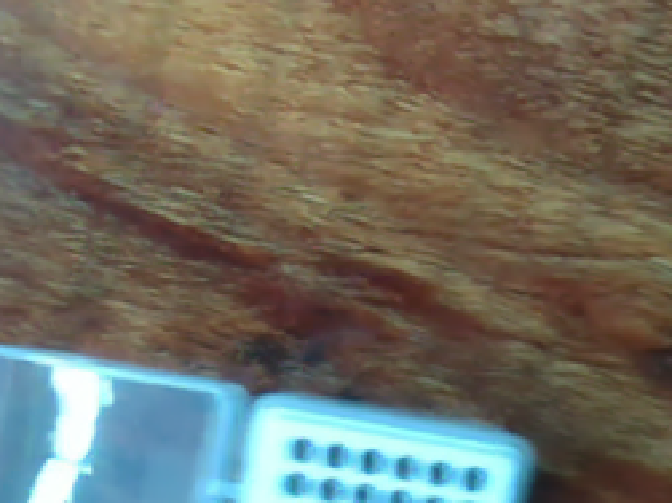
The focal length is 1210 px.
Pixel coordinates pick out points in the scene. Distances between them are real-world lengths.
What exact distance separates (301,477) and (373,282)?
0.280ft

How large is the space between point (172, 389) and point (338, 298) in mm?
65

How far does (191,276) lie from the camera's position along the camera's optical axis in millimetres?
420

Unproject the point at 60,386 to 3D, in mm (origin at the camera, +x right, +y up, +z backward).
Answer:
(-95, -47, -419)

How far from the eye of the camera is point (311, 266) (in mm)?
420

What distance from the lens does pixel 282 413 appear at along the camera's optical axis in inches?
14.30

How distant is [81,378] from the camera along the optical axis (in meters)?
0.419

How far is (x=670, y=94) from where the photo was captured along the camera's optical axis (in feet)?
1.373

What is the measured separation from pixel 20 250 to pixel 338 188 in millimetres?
112

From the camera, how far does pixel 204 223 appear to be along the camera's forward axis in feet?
1.381

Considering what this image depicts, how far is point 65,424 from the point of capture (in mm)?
418

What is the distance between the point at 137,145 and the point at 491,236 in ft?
0.414

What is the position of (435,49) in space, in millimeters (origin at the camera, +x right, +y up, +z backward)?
(34, 70, -421)

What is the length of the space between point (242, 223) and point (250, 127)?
0.033m

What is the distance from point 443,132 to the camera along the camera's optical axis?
42.0cm

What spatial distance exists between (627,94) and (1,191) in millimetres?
219

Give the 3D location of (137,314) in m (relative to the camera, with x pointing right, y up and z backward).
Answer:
(-0.069, -0.022, -0.420)

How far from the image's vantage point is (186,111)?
1.387 ft
